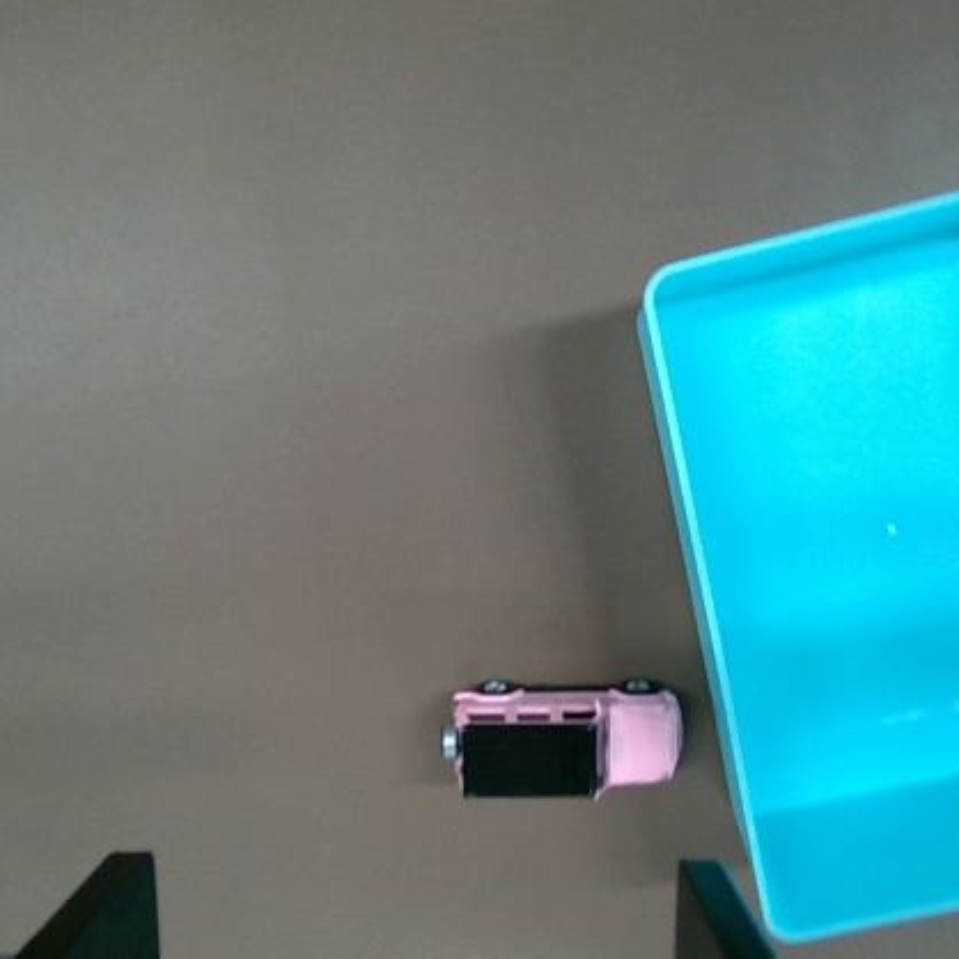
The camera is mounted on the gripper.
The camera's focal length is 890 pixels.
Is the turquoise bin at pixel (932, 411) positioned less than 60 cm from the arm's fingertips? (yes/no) yes
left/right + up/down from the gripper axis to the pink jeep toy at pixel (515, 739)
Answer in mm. The in-plane displacement from the gripper axis to the pink jeep toy at pixel (515, 739) amounts to 31 mm to the right and 73 mm down.
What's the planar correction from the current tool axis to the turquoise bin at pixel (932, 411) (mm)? Move 252 mm to the right and 99 mm up.
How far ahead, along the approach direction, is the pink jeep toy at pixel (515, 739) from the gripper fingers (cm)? 29.9 cm more.
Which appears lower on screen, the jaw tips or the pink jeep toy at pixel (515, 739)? In the picture, the jaw tips appear lower than the pink jeep toy at pixel (515, 739).
